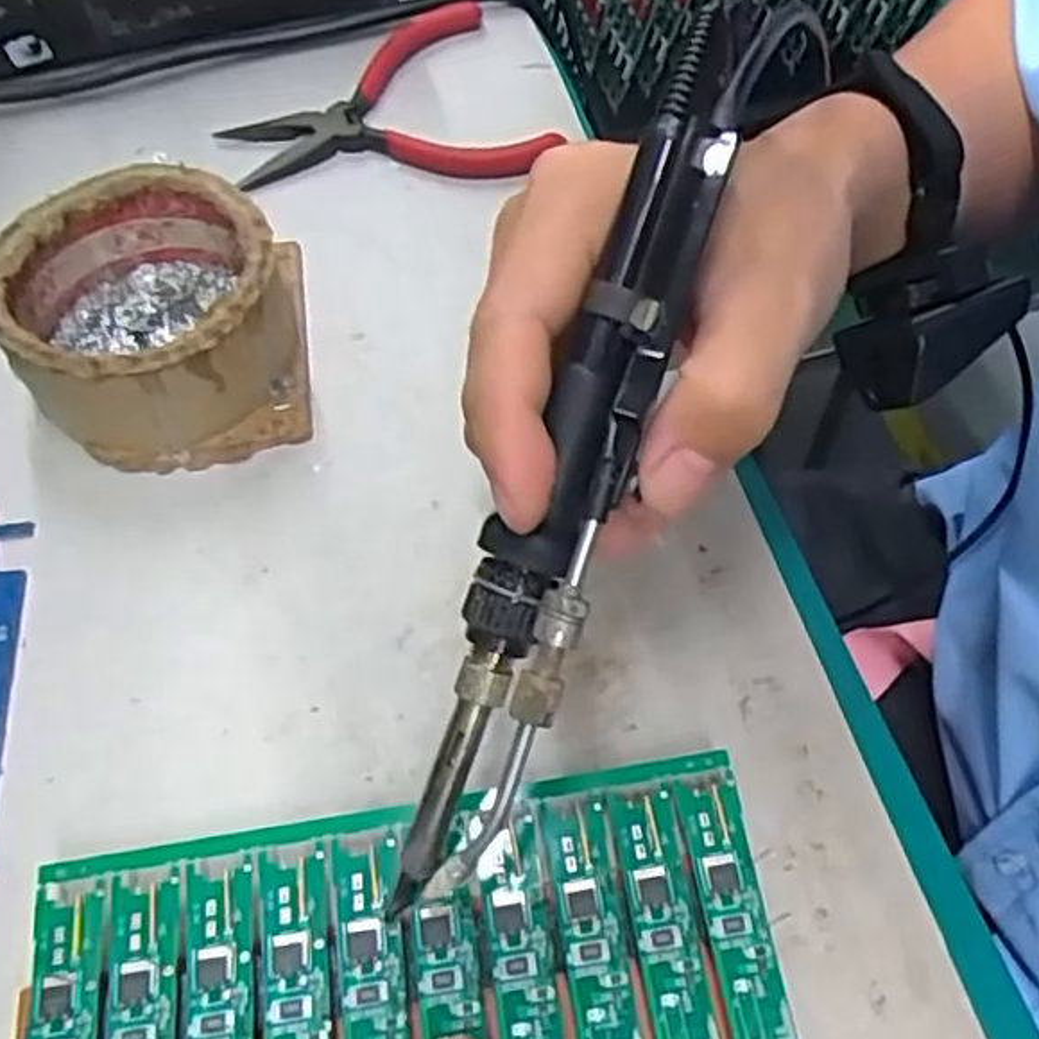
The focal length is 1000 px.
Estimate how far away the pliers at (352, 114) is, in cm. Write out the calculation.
Opposite edges: (234, 143), (475, 1)
Actual span across the view: about 10.9 cm
Apparent span = sqrt((475 - 234)^2 + (143 - 1)^2) = 280 px
Depth = focal length * actual span / apparent span = 1000 * 10.9 / 280 = 38.9 cm
